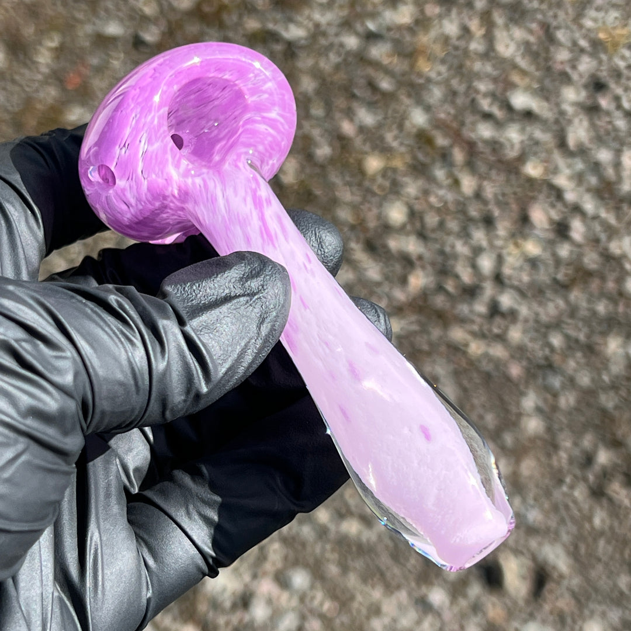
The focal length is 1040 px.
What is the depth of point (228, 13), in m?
0.234
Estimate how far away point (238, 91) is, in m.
0.187
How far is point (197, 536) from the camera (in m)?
0.182
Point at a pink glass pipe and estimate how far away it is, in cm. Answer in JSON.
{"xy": [344, 361], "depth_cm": 17.3}
